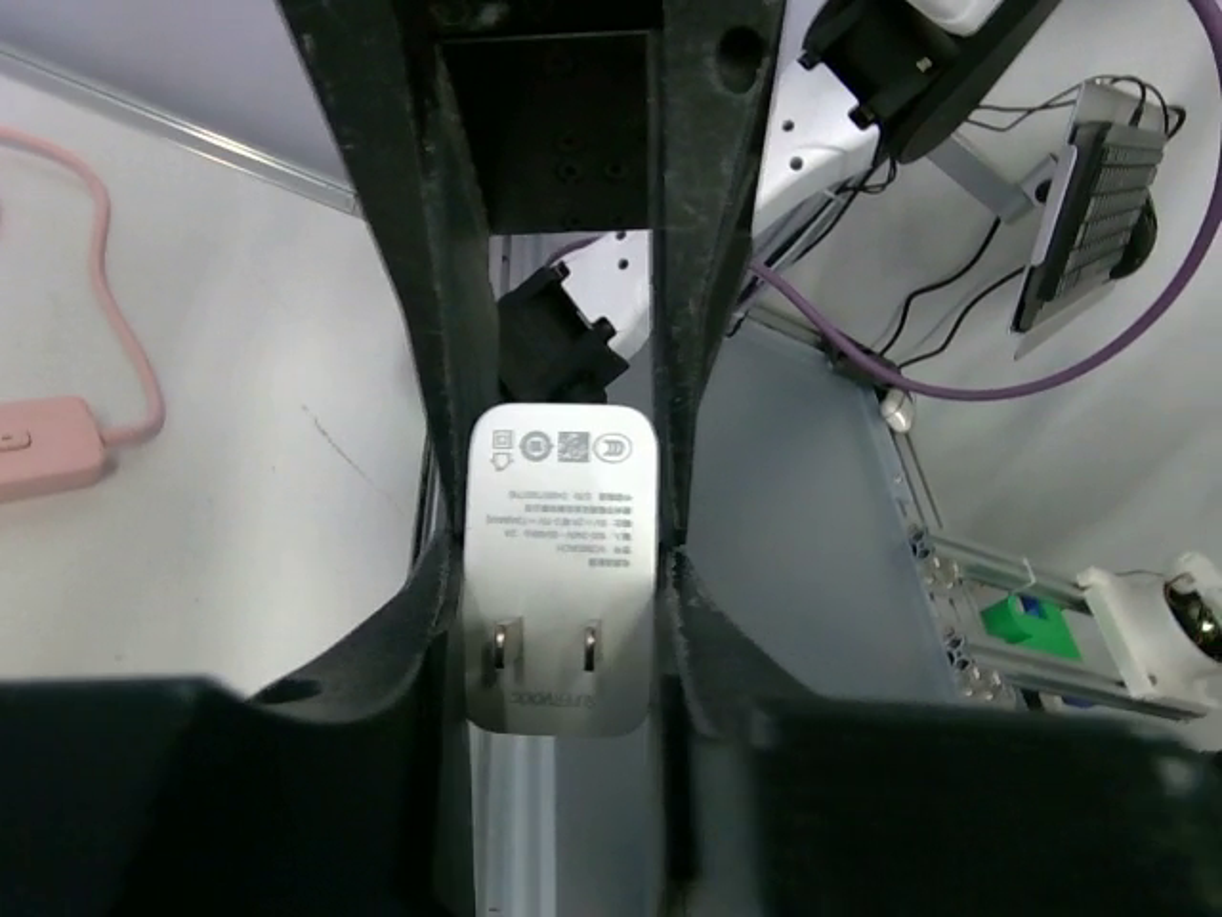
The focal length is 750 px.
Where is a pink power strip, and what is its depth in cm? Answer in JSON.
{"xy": [52, 449], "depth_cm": 37.8}
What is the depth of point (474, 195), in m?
0.150
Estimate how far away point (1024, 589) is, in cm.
83.5
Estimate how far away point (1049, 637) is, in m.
0.801
